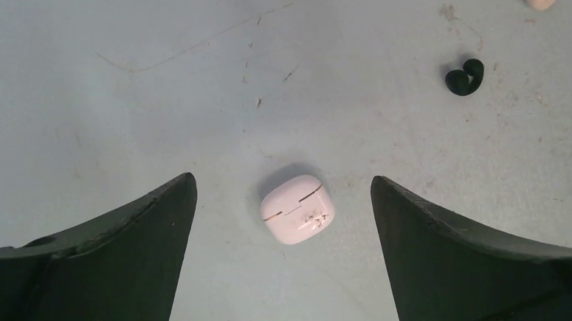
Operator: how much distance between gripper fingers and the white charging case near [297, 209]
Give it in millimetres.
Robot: 90 millimetres
